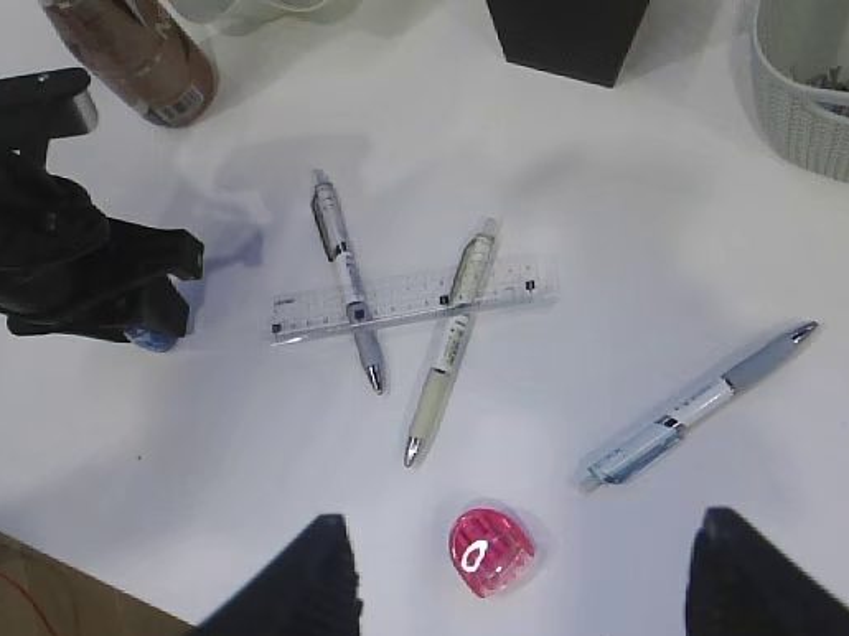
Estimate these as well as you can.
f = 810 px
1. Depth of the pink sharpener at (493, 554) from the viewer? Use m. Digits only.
0.404
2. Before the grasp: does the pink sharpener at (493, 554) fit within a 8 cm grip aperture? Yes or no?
Yes
